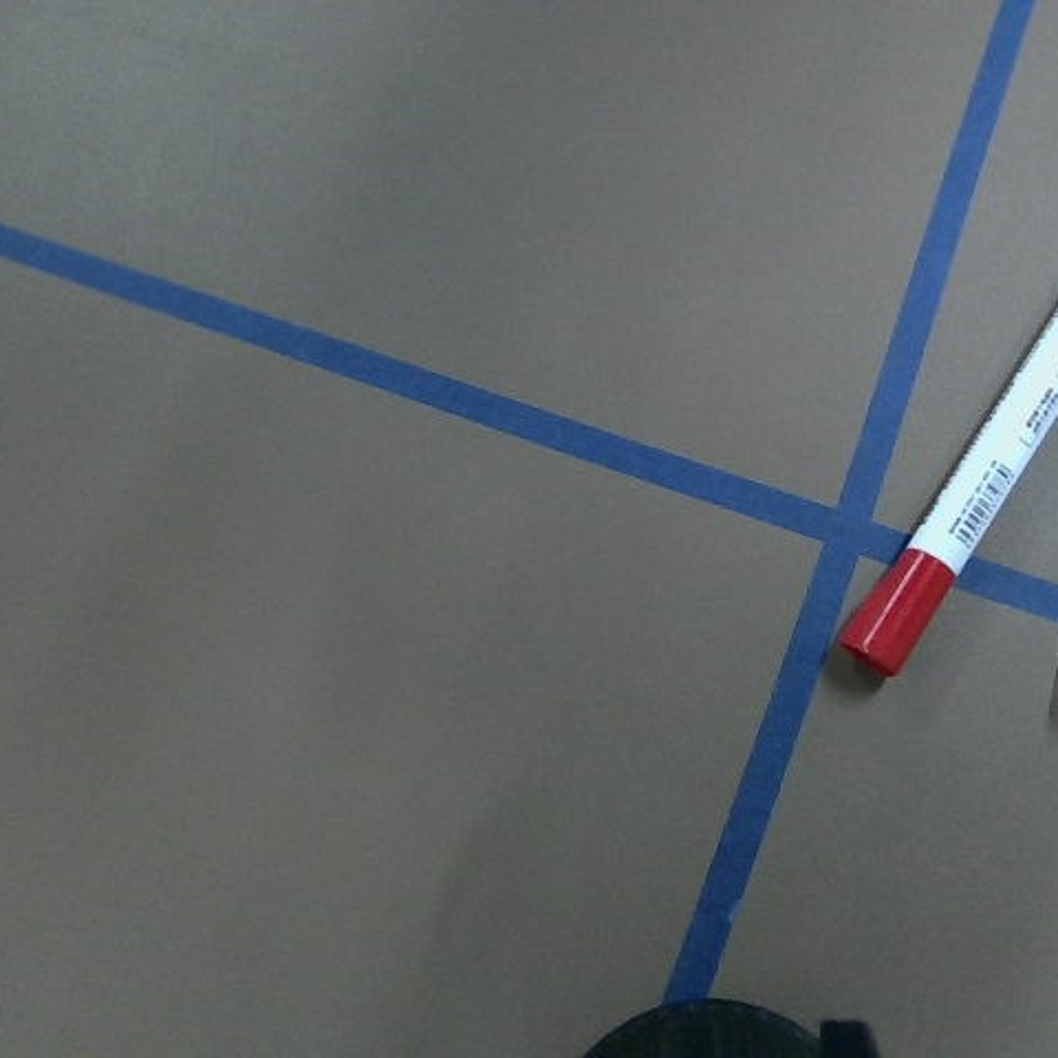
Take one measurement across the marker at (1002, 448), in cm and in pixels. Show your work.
True span ≈ 1.5 cm
Edge pixels: (978, 432), (1026, 464)
Apparent span = √((1026 − 978)² + (464 − 432)²) = 58 px
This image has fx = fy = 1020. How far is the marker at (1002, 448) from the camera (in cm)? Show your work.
Depth = focal length × true span / apparent span = 1020 × 1.5 / 58 = 26.4 cm
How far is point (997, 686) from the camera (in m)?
0.263
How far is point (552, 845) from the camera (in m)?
0.256
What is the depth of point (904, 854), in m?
0.253
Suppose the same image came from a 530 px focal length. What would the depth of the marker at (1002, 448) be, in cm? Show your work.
Depth = focal length × true span / apparent span = 530 × 1.5 / 58 = 13.7 cm
